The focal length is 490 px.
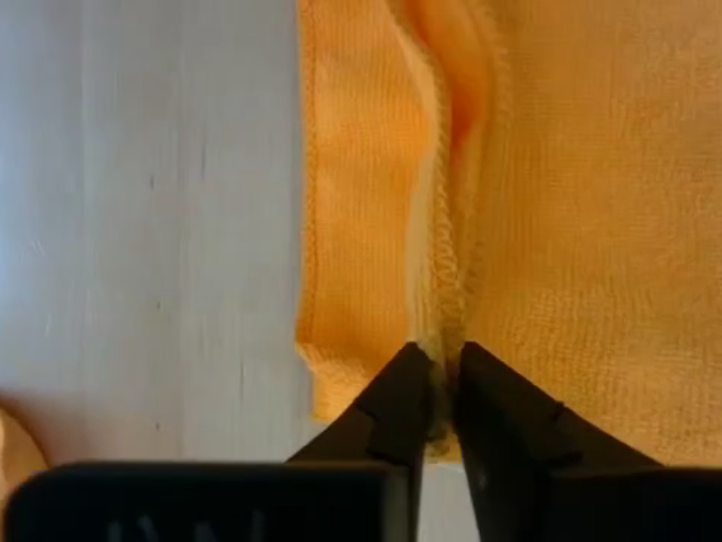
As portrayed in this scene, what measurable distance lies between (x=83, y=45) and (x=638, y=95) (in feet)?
0.662

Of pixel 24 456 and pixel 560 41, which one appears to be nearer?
pixel 560 41

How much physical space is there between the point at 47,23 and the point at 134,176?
0.250ft

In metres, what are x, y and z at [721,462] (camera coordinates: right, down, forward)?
(0.090, 0.048, 0.114)

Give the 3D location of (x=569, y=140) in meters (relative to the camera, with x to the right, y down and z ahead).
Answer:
(0.058, -0.036, 0.131)

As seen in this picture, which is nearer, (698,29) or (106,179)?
(698,29)

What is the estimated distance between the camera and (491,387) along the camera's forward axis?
0.252ft

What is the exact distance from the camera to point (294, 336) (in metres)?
0.172

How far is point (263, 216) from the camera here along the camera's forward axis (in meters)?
0.174

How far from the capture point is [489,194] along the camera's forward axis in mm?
134

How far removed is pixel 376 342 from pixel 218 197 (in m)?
0.080

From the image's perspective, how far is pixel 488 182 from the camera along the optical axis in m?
0.134

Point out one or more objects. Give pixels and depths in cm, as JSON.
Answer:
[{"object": "folded orange towel", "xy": [630, 226], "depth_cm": 12.4}]

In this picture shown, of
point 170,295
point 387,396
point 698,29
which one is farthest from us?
point 170,295

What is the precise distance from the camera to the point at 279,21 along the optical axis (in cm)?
17.0

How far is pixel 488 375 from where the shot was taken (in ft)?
0.268

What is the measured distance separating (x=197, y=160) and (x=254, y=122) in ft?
0.087

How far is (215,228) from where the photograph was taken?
0.181 metres
